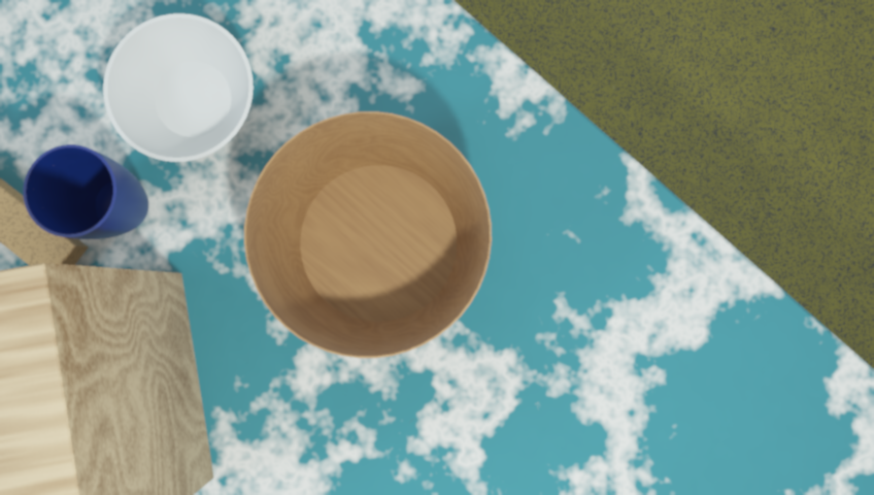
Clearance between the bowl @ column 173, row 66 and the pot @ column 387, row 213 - 5cm
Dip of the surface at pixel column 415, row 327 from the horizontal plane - 76°
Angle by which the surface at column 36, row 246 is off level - 0°
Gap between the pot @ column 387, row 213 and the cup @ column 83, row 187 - 8cm
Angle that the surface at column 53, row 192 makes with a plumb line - 4°
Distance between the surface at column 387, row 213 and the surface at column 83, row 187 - 20cm
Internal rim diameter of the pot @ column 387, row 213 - 14cm
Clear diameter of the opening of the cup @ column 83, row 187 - 5cm
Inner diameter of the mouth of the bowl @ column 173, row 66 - 9cm
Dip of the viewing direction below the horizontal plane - 87°
